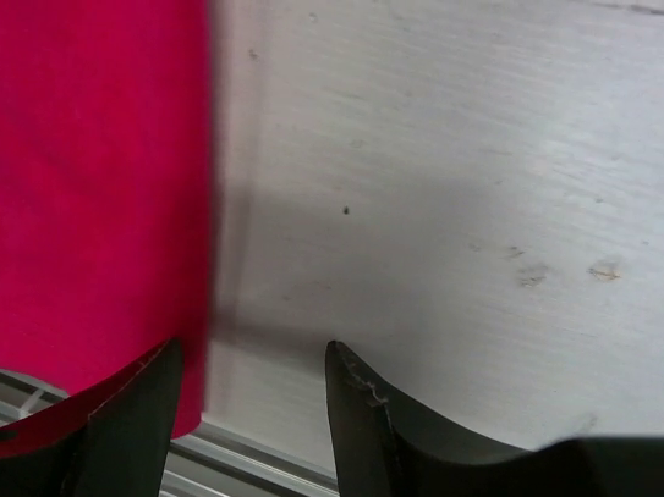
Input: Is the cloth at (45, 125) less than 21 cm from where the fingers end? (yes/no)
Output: Yes
